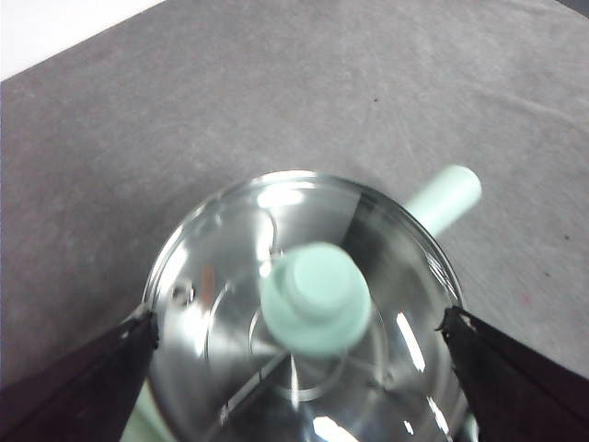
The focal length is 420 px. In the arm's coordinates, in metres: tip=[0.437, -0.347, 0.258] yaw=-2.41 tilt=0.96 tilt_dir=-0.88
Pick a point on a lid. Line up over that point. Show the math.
Lid: pixel (220, 277)
Where the gripper would land: (292, 402)
Error right in the picture: about -0.039 m
Error up in the picture: about 0.057 m
Picture right, in the arm's axes = (cos(yaw), sin(yaw)) = (cos(-2.41), sin(-2.41)) = (-0.744, -0.668)
Picture up, in the arm's axes = (-sin(yaw), cos(yaw)) = (0.668, -0.744)
Move = error right * picture right + error up * picture up = -0.039 * (-0.744, -0.668) + 0.057 * (0.668, -0.744) = (0.067, -0.016) m
Target = tip + move = (0.437, -0.347) + (0.067, -0.016) = (0.504, -0.363) m
Distance to move = sqrt(0.067^2 + (-0.016)^2) = 0.069 m
Already lined up (within 0.02 m)? 0.069 >= 0.02, so no
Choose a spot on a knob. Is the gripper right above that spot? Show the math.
Knob: pixel (316, 296)
Where the gripper would land: (292, 402)
Error right in the picture: about 0.007 m
Error up in the picture: about 0.022 m
Picture right, in the arm's axes = (cos(yaw), sin(yaw)) = (cos(-2.41), sin(-2.41)) = (-0.744, -0.668)
Picture up, in the arm's axes = (-sin(yaw), cos(yaw)) = (0.668, -0.744)
Move = error right * picture right + error up * picture up = 0.007 * (-0.744, -0.668) + 0.022 * (0.668, -0.744) = (0.009, -0.021) m
Target = tip + move = (0.437, -0.347) + (0.009, -0.021) = (0.446, -0.368) m
Distance to move = sqrt(0.009^2 + (-0.021)^2) = 0.023 m
Lined up (within 0.02 m)? 0.023 >= 0.02, so no
